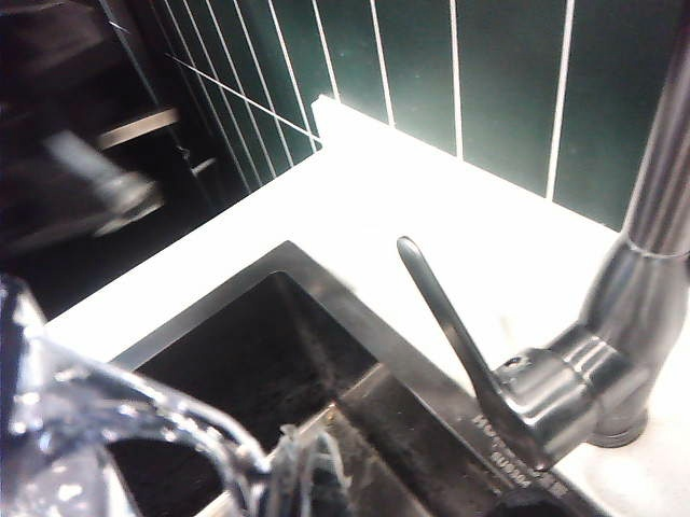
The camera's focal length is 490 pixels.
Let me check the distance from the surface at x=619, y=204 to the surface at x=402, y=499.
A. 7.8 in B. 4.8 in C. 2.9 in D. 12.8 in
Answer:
D
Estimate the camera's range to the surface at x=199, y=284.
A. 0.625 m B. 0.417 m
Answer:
B
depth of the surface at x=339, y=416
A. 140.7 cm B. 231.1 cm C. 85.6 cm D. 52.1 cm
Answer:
D
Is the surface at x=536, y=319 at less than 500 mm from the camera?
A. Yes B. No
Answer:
A
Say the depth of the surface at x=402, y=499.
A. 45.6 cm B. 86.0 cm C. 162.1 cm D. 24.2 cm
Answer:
A
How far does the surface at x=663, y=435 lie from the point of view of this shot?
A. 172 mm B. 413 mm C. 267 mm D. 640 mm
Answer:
C
